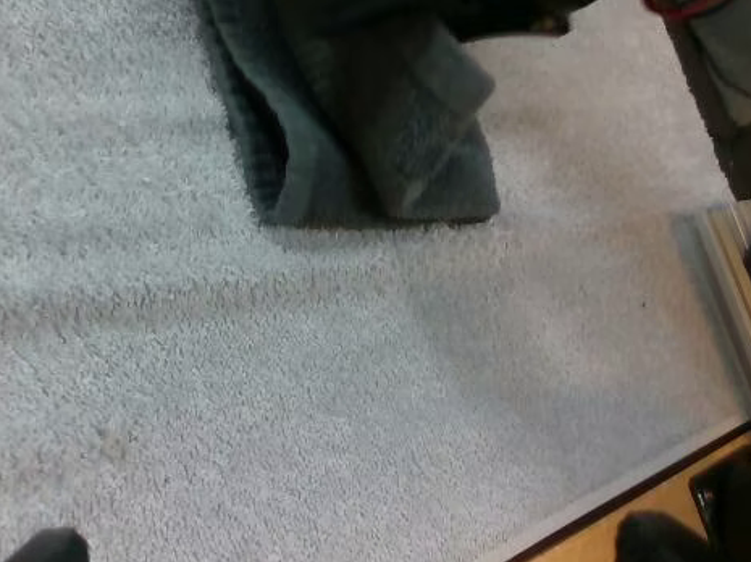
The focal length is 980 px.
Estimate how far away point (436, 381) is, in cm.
42.1
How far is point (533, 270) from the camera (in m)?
0.485
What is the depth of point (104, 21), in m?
0.365
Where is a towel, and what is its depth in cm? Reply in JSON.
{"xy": [356, 130], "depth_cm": 39.9}
